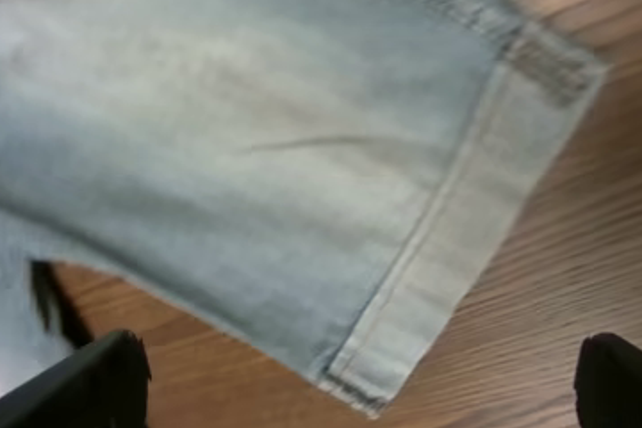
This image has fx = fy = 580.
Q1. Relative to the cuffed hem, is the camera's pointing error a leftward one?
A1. yes

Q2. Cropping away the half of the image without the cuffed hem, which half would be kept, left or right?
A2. right

